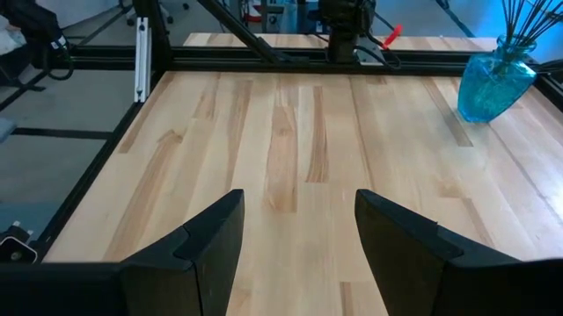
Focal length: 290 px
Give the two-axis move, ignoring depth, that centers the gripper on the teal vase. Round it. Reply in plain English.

To point right at the teal vase, I need to shift 30 cm right and 2 cm up.

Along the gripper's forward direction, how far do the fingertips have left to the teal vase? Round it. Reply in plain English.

Projected onto the approach axis, the distance from the fingertips to the teal vase comes to 32 cm.

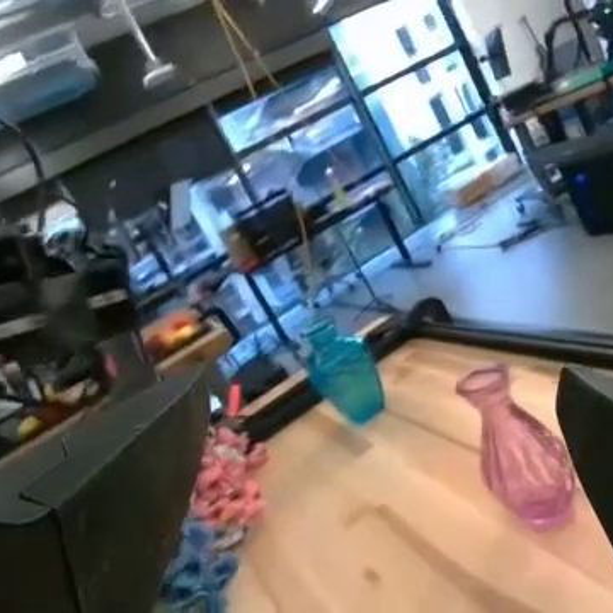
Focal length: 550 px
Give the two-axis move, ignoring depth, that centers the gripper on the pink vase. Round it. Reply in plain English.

To point right at the pink vase, I need to shift 11 cm right and 17 cm down.

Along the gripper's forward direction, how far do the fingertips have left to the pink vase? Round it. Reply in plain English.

Projected onto the approach axis, the distance from the fingertips to the pink vase comes to 20 cm.

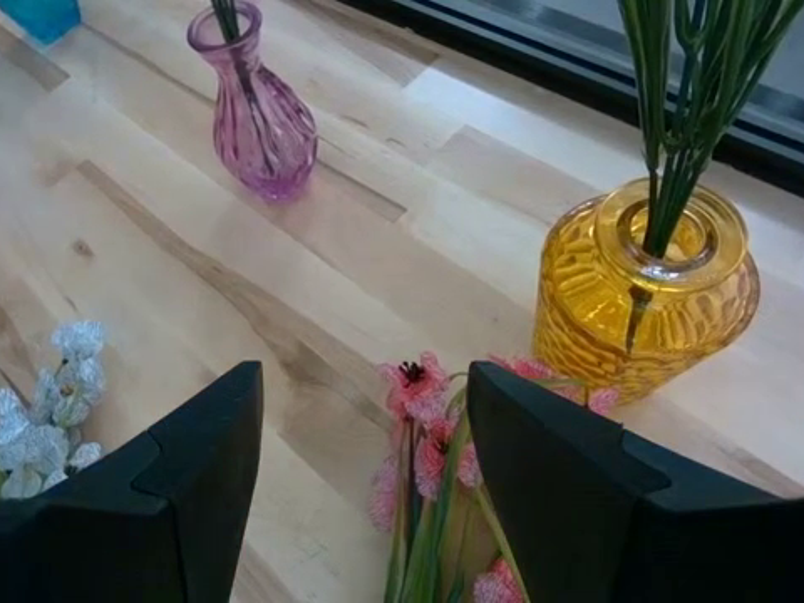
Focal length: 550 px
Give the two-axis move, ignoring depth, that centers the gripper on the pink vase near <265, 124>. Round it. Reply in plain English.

To point right at the pink vase near <265, 124>, I need to shift 4 cm left and 4 cm up.

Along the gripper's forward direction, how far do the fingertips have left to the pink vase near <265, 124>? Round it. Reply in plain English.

Projected onto the approach axis, the distance from the fingertips to the pink vase near <265, 124> comes to 21 cm.

